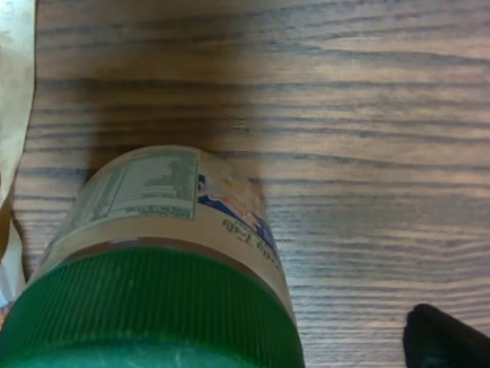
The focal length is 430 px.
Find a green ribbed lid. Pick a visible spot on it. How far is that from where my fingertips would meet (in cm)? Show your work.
Where the fingertips would meet: pixel (206, 324), depth ≈ 9.5 cm
Green ribbed lid: pixel (146, 326), depth ≈ 6.6 cm
Forward = object depth − fingertip depth = 6.6 − 9.5 = -2.9 cm
Right of the fingertips ≈ -0.9 cm
Down from the fingertips ≈ -1.0 cm
Straight-line distance = √(forward² + right² + down²) = √((-2.9)² + (-0.9)² + (-1.0)²) = 3.2 cm
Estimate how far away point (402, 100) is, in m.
0.136
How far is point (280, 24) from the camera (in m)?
0.126
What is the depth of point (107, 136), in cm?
13.9
